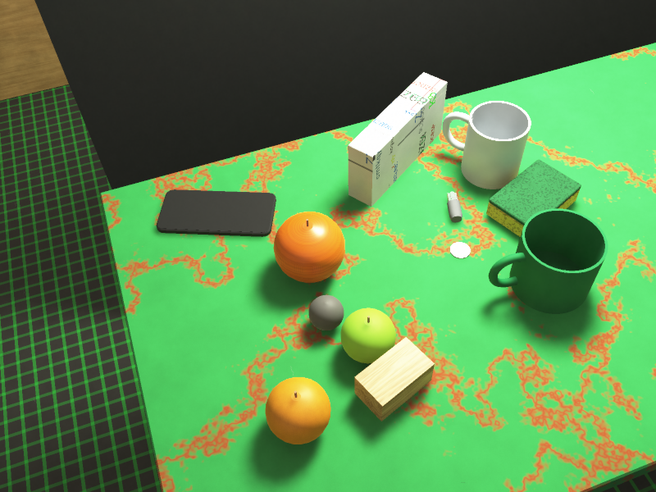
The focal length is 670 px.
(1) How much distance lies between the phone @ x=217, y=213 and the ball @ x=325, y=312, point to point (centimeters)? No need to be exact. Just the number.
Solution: 23
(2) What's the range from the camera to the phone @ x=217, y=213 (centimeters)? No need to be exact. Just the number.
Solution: 87
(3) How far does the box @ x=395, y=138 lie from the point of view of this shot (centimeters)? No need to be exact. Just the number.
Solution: 84
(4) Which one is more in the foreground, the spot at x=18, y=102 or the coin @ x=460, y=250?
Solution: coin @ x=460, y=250
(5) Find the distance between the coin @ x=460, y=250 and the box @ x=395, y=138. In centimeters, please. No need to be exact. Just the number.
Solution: 16
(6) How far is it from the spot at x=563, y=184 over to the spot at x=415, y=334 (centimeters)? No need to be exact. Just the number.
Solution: 29
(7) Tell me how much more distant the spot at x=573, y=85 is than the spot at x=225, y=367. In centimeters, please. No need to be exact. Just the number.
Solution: 28
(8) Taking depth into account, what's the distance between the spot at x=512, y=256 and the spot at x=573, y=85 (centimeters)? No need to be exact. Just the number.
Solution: 42
